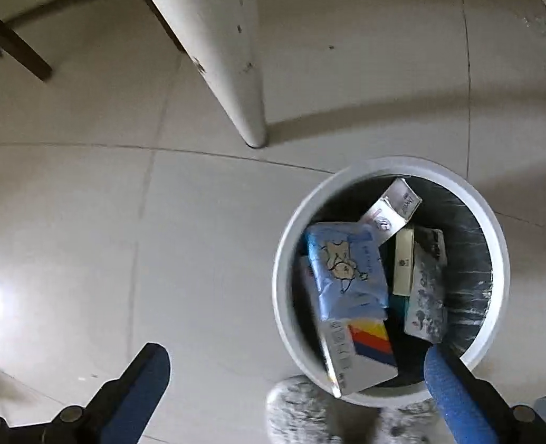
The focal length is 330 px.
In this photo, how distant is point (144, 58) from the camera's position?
58.2cm

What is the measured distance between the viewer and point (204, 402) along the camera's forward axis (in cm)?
54.2

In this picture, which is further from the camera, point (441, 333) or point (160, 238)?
point (160, 238)

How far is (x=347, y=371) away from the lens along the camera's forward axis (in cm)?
27.3

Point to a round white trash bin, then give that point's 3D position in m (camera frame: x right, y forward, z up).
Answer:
[290, 317], at (0.016, 0.283, -0.086)

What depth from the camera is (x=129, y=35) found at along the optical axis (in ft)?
1.930

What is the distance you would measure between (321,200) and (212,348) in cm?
38.8

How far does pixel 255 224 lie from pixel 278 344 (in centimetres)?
21.6

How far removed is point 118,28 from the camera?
1.940 feet

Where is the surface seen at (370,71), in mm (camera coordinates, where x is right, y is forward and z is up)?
(183, 561, 298)

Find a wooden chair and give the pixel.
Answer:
(19, 48)

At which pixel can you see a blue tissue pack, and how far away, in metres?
(346, 272), 0.280 metres

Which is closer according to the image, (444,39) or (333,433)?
(333,433)

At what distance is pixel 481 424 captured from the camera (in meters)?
0.061

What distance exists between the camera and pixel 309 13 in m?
0.573

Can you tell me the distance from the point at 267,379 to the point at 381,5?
81.0 cm

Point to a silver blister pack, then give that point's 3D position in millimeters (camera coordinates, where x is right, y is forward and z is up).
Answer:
(425,299), at (166, 317, -82)

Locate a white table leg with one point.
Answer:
(219,21)

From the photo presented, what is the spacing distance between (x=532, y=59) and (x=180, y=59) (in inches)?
33.20

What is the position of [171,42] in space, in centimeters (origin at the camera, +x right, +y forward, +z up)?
(-21.6, 58.2, 37.9)

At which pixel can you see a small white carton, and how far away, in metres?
(393, 208), 0.284 metres

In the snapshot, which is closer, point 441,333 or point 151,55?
point 441,333

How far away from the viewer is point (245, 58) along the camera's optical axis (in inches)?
9.83
